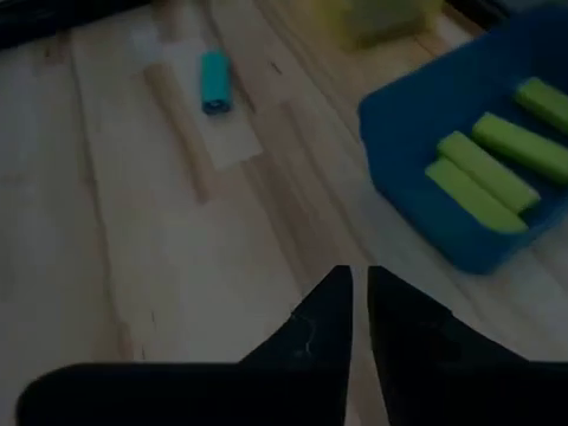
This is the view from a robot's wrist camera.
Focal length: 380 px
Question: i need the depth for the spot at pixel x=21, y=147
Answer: Roughly 14.8 in.

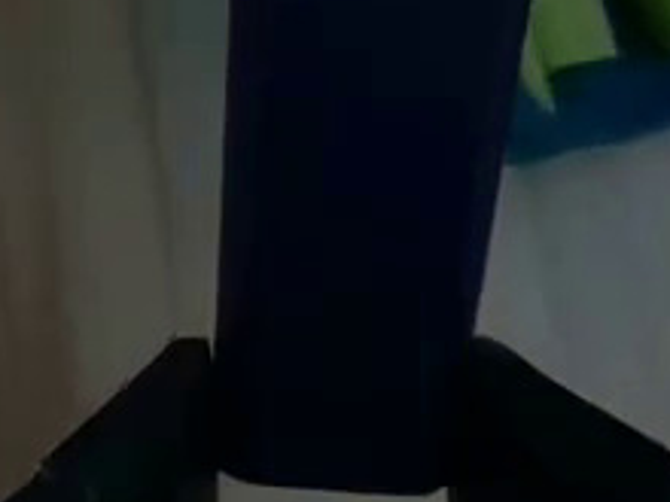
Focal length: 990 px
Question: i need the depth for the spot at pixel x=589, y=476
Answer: Roughly 3.0 in.

